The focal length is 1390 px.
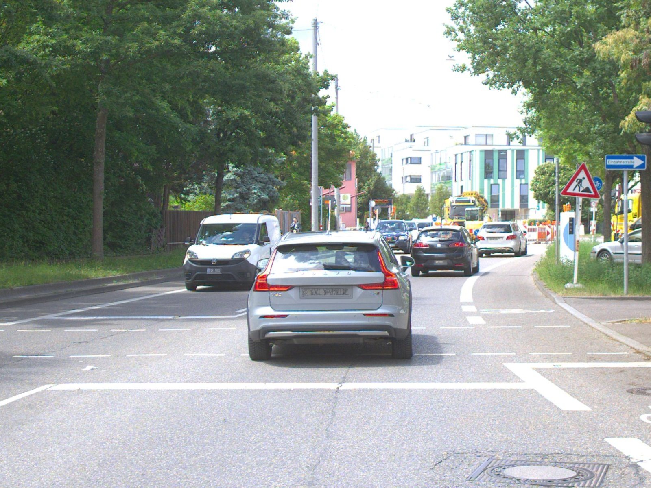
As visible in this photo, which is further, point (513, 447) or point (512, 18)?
point (512, 18)

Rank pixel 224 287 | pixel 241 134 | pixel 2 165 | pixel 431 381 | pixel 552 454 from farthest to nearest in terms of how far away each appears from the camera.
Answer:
pixel 241 134, pixel 2 165, pixel 224 287, pixel 431 381, pixel 552 454

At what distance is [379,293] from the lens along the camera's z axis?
48.4ft

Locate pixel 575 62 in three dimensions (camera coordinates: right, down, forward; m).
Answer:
(5.07, -3.65, 28.23)

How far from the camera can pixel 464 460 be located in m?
9.21

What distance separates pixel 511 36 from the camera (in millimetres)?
28771

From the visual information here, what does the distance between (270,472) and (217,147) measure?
42038 mm

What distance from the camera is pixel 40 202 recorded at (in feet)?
140

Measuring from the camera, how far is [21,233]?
41.7 meters

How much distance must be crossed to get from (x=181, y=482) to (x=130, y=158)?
130 feet

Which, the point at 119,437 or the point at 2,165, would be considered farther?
the point at 2,165

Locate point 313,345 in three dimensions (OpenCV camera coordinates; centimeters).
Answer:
(-12, 108, 1504)

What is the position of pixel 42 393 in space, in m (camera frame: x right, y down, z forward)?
(-2.66, 1.40, 13.09)

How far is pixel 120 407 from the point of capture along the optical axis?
1189cm

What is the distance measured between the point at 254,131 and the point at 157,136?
4004 mm

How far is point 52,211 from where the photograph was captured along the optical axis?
43.5m

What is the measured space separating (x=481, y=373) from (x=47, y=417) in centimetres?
495

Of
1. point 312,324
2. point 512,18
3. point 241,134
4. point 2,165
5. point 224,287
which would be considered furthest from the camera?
point 241,134

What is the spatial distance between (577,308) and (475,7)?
10.3 metres

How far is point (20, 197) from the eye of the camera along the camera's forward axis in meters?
41.8

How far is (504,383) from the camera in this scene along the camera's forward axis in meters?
13.5

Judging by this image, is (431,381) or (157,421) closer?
(157,421)

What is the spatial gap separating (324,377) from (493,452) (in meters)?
4.90
